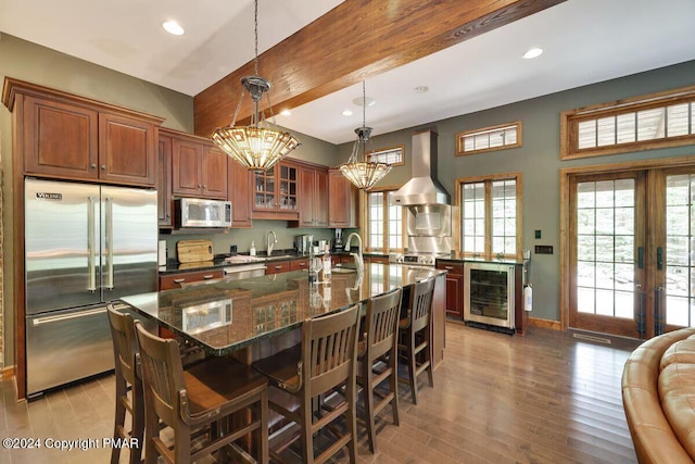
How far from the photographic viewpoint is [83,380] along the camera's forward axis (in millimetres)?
2814

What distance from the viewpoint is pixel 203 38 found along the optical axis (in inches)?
113

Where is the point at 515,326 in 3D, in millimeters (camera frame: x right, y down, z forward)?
(2248, 1266, 4035)

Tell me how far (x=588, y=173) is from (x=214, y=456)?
5.04 metres

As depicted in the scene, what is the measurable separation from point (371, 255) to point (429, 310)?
3069mm

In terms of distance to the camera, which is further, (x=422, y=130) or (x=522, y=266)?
(x=422, y=130)

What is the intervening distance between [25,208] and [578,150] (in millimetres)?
6045

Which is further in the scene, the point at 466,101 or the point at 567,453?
the point at 466,101

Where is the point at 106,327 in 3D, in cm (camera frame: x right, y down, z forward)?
(-231, 92, 289)

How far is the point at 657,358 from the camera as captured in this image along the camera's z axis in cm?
145

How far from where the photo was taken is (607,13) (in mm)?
2561

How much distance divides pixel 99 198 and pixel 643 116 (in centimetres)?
610

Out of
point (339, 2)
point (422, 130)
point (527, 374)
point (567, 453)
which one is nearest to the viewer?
point (567, 453)

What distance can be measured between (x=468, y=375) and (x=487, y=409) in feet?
1.84

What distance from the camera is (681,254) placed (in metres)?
3.51

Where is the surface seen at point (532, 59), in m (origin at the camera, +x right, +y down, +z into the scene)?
(2.02, -1.88, 3.29)

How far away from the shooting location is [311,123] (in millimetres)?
5293

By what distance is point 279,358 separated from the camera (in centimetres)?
177

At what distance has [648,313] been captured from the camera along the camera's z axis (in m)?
3.67

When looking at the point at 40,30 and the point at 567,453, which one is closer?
the point at 567,453

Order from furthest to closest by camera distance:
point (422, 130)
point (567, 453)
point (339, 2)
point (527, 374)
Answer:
point (422, 130) → point (527, 374) → point (339, 2) → point (567, 453)

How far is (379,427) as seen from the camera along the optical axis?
214 cm

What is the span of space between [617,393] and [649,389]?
190 cm
